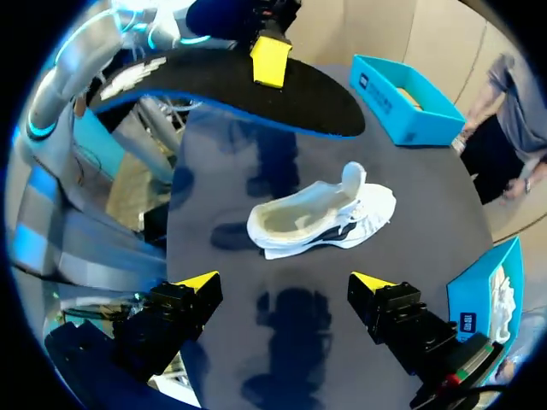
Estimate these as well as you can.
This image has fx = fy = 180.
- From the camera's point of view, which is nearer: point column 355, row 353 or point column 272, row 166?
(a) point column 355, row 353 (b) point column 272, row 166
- a
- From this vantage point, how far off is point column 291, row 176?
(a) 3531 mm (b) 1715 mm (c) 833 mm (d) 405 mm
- d
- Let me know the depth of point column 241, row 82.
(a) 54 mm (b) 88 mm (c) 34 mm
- b
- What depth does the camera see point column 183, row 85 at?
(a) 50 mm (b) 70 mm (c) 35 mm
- b
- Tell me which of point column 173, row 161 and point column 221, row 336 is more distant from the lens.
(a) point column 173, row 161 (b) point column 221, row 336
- a
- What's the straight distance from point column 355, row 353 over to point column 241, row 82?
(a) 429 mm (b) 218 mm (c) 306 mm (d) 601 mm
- a
